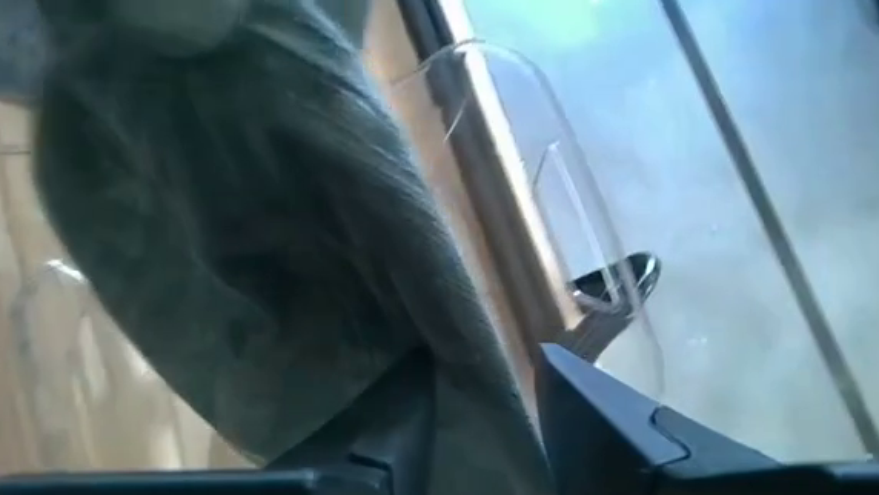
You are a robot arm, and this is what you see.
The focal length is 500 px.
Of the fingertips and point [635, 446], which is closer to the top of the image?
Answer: The fingertips.
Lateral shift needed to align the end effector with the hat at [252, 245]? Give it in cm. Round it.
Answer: Left: 5 cm.
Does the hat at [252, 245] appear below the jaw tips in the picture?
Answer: No.
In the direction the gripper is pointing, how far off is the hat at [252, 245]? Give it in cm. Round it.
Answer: Approx. 1 cm.
